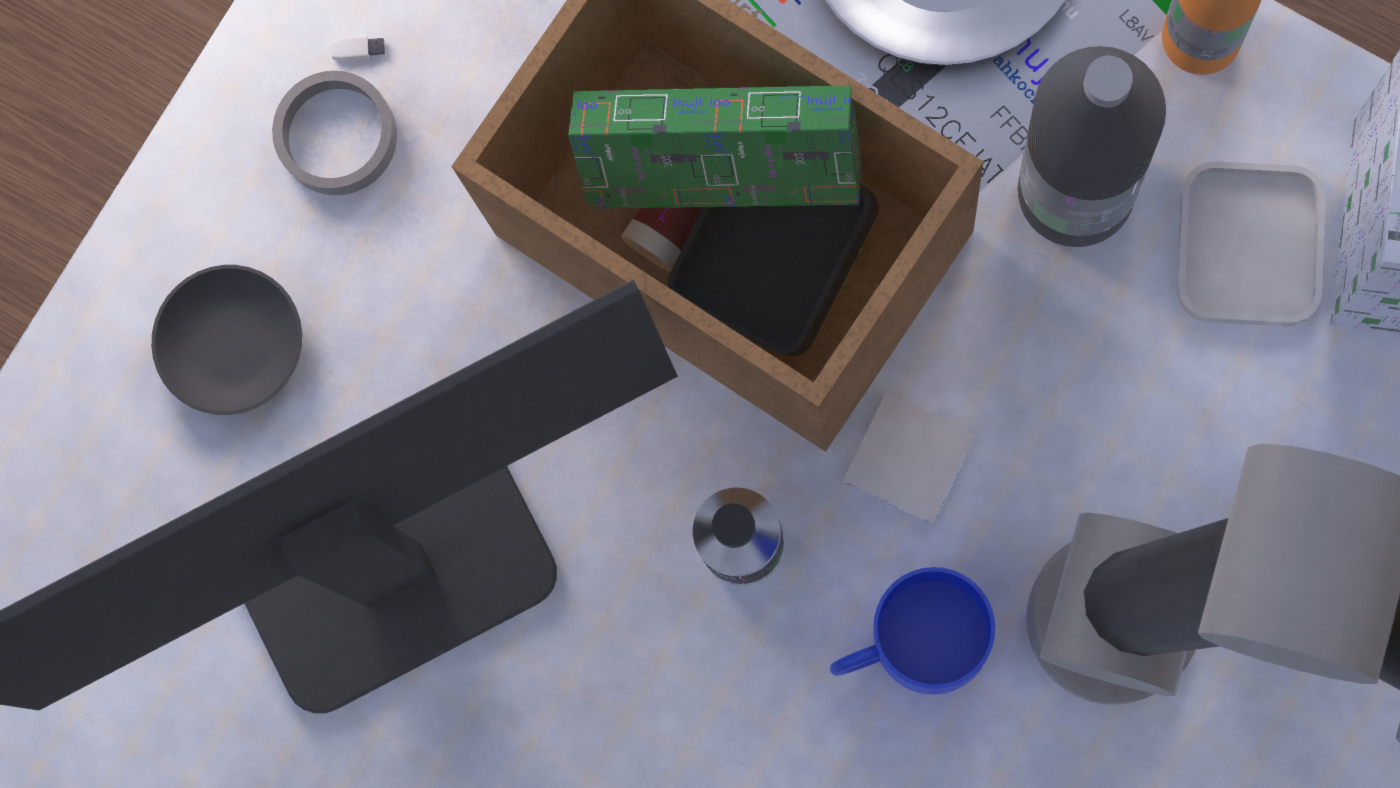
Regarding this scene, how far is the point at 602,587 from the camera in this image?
207.5 centimetres

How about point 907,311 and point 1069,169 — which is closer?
point 1069,169

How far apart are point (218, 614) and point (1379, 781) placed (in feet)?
2.75

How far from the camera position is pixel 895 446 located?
2068 mm

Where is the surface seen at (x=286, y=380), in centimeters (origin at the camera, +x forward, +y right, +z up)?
(209.3, -30.9, 1.0)

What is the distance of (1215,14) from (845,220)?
30.1 cm

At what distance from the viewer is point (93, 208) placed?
9.628 feet

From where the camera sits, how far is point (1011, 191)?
2.10 meters

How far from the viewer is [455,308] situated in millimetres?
2116

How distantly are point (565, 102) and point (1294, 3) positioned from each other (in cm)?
112.9

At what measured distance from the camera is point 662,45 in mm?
2118

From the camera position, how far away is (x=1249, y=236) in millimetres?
2081

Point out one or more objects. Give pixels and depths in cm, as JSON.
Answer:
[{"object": "bowl", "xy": [226, 339], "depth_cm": 212.0}, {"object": "bottle", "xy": [1089, 145], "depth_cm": 184.2}]

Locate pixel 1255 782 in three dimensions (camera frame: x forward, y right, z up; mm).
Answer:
(2022, 401, -280)

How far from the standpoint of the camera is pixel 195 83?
2.16 meters

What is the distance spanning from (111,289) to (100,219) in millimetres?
56

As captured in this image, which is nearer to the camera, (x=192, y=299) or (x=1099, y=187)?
(x=1099, y=187)
